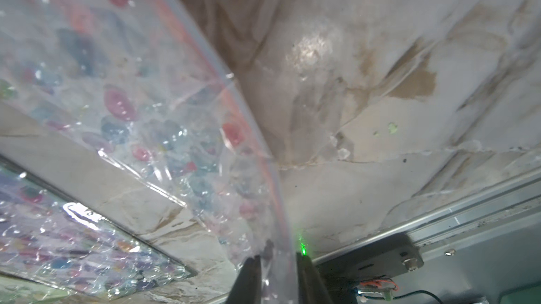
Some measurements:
Prompt: What lateral and vertical jog brings the TCP onto the line toward the pale sheet at (110, 71)? (in m)
Response: 0.060 meters left and 0.069 meters up

Prompt: How far back from the lens is the pale sheet at (110, 71)? (in m)
Response: 0.083 meters

